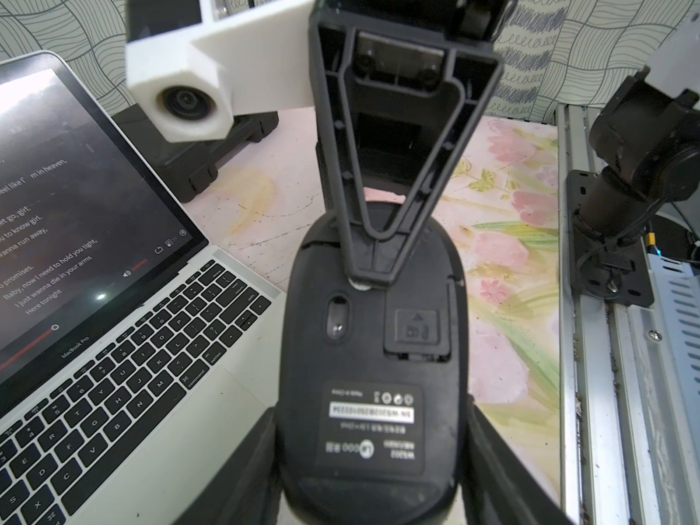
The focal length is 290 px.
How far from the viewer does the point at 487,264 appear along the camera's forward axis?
12.83 inches

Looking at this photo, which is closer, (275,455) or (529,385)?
(275,455)

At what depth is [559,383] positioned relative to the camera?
24.6 cm

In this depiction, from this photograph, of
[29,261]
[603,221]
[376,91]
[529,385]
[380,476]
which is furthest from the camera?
[603,221]

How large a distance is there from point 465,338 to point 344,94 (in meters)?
0.08

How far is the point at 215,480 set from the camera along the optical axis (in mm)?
64

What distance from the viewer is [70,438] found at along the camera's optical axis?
253 mm

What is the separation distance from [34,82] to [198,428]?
1.007ft

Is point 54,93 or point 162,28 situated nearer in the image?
point 162,28

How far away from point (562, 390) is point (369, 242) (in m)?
0.26

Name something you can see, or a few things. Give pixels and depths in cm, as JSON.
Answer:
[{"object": "black oval plastic mouse", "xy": [373, 364], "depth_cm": 7.7}]

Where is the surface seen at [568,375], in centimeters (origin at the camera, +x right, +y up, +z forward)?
(19.3, -9.3, 24.9)

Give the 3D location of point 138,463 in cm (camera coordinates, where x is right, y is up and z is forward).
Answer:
(-15.8, -14.2, 23.8)

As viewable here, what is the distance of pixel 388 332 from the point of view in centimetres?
7.9

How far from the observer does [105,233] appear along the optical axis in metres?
0.30

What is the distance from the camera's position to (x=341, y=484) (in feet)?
0.23

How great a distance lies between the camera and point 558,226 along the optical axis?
13.81 inches

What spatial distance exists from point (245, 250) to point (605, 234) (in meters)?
0.41
